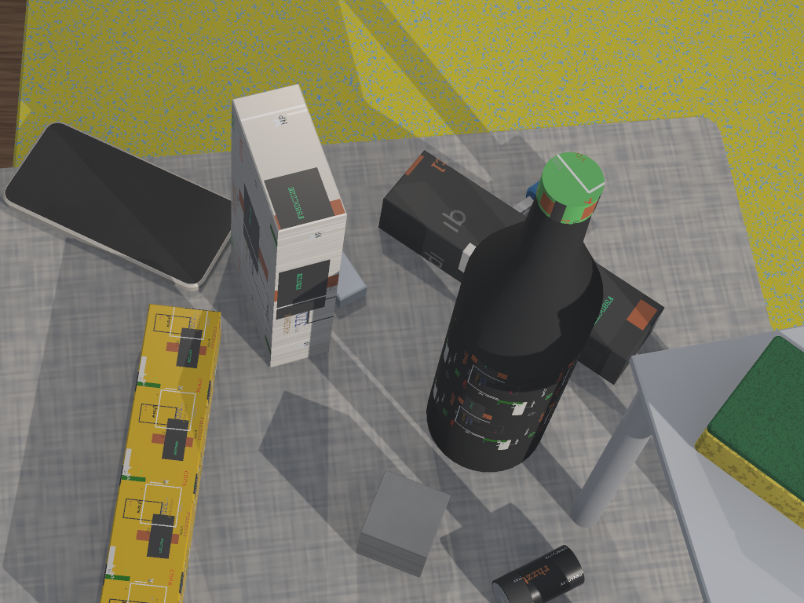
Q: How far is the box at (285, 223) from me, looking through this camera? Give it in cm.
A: 90.2
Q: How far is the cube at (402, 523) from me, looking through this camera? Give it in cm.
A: 98.4
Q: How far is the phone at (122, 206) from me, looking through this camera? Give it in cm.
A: 109.6
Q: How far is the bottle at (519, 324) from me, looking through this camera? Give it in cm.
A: 87.0
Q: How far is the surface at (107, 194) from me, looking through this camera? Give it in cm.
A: 109.8
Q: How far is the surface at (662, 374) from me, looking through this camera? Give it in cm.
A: 84.7
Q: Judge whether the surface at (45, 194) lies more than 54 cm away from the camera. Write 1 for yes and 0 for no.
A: 1
